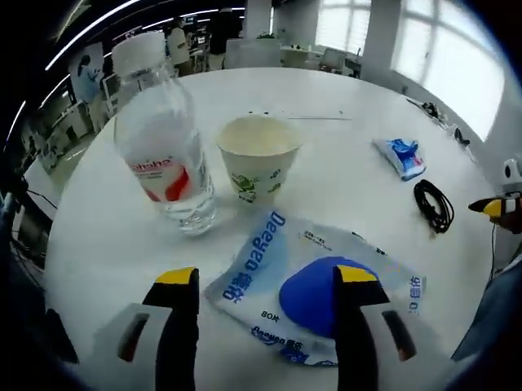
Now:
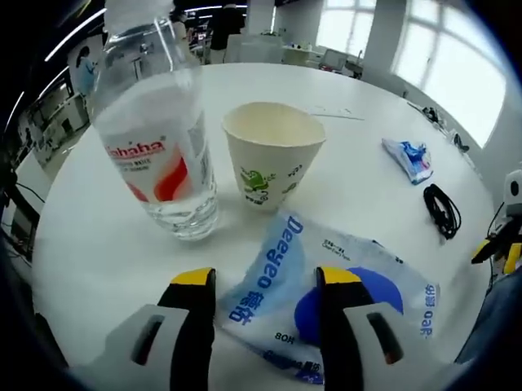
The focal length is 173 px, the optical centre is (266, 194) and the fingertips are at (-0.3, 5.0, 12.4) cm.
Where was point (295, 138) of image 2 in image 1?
[275, 148]
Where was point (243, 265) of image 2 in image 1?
[234, 251]
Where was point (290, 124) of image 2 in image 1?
[272, 135]
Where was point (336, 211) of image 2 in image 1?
[322, 206]
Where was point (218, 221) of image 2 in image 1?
[216, 216]
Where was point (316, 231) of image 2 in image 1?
[298, 224]
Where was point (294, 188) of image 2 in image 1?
[278, 188]
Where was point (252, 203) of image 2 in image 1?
[244, 201]
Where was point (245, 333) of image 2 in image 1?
[236, 311]
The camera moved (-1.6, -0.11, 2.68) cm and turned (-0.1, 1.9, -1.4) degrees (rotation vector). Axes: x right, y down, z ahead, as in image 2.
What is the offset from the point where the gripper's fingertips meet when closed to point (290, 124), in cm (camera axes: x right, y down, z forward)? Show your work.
Same point in image 1: (272, 135)
Lens distortion: too large to triangulate
Depth ≈ 13.1 cm
Right of the camera ≈ 2.0 cm
Down from the camera ≈ -5.7 cm
Offset = (right, down, depth) - fingertips = (2.0, -5.7, 13.1) - (-0.3, 5.0, 12.4) = (2.3, -10.7, 0.7) cm
Between the fingers? no
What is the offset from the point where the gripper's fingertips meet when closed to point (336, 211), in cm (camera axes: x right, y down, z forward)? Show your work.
Same point in image 1: (322, 206)
Lens distortion: too large to triangulate
Depth ≈ 17.1 cm
Right of the camera ≈ 7.4 cm
Down from the camera ≈ 1.8 cm
Offset = (right, down, depth) - fingertips = (7.4, 1.8, 17.1) - (-0.3, 5.0, 12.4) = (7.7, -3.2, 4.7) cm
Between the fingers? no
